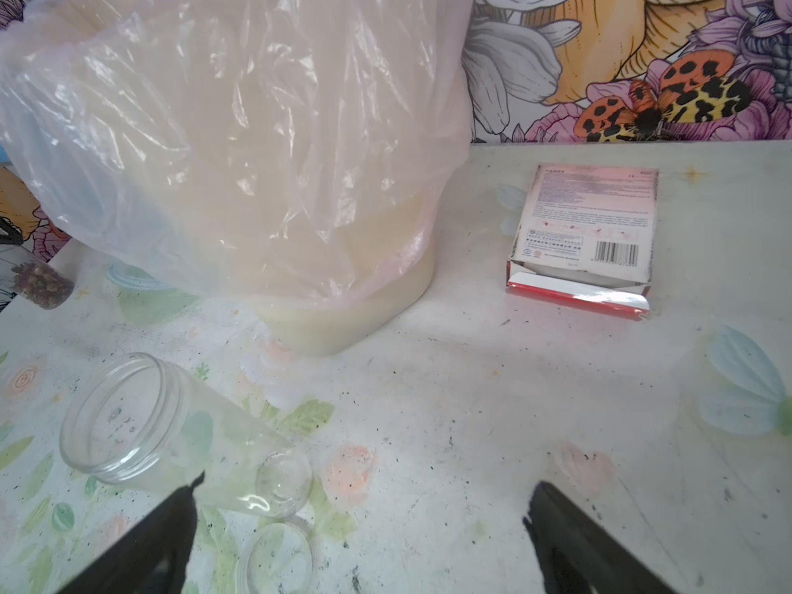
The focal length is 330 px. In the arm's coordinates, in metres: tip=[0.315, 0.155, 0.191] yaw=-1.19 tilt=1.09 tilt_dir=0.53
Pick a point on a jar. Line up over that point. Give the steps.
Jar: at (152, 429)
Spot straight below the gripper: (426, 535)
Error right in the image: about -0.096 m
Error up in the image: about 0.028 m
Image right, in the arm's axes = (cos(yaw), sin(yaw)) = (cos(-1.19), sin(-1.19)) = (0.372, -0.928)
Image up, in the arm's axes = (-sin(yaw), cos(yaw)) = (0.928, 0.372)
Move = error right * image right + error up * image up = -0.096 * (0.372, -0.928) + 0.028 * (0.928, 0.372) = (-0.010, 0.100) m
Target = tip + move = (0.315, 0.155) + (-0.010, 0.100) = (0.305, 0.255) m
Length of the move = sqrt((-0.010)^2 + 0.100^2) = 0.100 m
Lined up before moving (within 0.02 m)? 0.100 >= 0.02, so no
